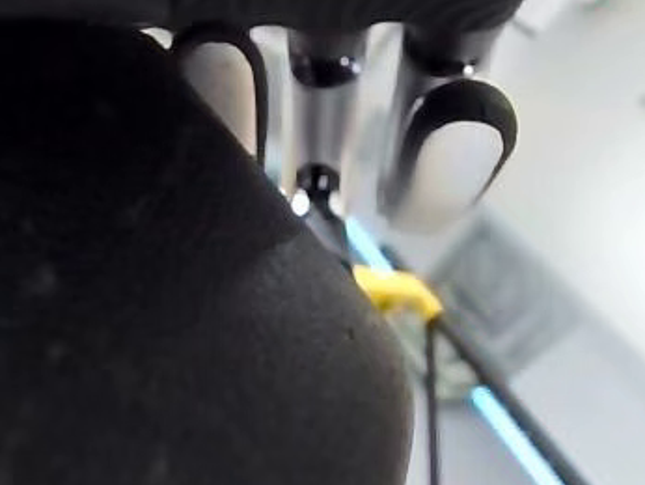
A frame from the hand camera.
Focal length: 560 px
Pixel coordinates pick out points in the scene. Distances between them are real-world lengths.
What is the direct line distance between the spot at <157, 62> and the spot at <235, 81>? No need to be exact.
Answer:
Approximately 3 cm.
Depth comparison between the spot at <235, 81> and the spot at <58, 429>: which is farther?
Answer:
The spot at <235, 81> is the farther one.
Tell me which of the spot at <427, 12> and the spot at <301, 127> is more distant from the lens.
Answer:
The farther one is the spot at <301, 127>.
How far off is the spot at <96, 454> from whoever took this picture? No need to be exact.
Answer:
About 4 cm from the camera.
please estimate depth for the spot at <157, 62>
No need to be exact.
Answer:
It's about 7 cm away.
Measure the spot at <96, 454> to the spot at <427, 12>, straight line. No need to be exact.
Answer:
They're about 8 cm apart.
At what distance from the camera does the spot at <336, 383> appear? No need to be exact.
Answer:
Approximately 6 cm.
